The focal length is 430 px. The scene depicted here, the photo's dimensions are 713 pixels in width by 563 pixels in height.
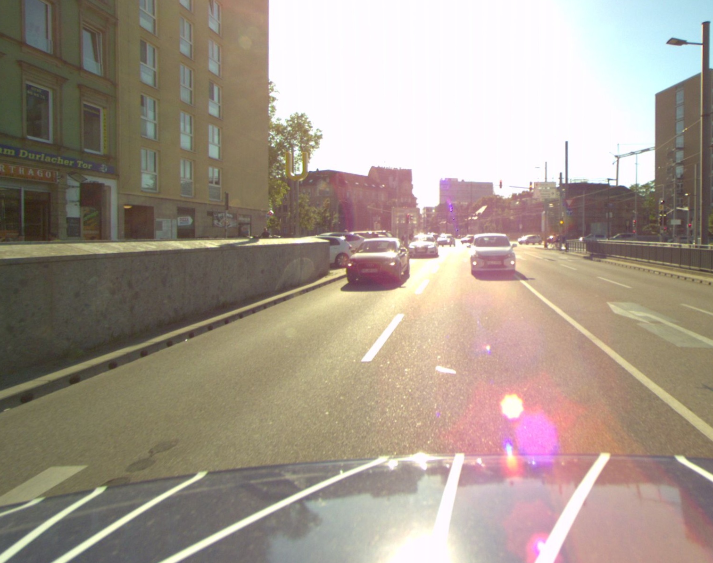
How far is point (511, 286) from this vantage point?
495 inches

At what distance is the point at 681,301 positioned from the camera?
9.57m

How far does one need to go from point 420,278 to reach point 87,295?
1077cm

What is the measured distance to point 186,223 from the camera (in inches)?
1097

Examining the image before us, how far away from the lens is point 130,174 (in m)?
23.3

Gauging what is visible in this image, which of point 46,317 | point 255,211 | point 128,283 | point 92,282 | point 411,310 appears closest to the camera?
point 46,317

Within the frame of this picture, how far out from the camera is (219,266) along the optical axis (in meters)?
9.45

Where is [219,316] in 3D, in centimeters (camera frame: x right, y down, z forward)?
(-249, 64, 939)

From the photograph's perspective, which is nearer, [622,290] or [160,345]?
[160,345]

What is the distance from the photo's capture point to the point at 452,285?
13234 millimetres

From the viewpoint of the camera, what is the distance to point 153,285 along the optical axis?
7.67 m

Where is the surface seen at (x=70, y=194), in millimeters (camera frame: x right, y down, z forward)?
(-11177, -3700, 20707)

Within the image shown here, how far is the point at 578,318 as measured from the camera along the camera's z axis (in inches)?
305

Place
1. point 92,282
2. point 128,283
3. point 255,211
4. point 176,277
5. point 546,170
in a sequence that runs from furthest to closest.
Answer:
point 546,170 > point 255,211 > point 176,277 > point 128,283 > point 92,282

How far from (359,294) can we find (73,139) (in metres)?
15.4

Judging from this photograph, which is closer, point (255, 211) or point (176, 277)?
point (176, 277)

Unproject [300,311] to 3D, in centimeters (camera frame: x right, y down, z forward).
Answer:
(-108, 64, 1017)

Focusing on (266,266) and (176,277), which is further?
(266,266)

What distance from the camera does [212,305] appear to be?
30.4 ft

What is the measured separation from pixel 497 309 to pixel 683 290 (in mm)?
7428

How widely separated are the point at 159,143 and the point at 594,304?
23411 mm

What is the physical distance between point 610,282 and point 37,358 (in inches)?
571

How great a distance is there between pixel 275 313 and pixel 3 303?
5031mm
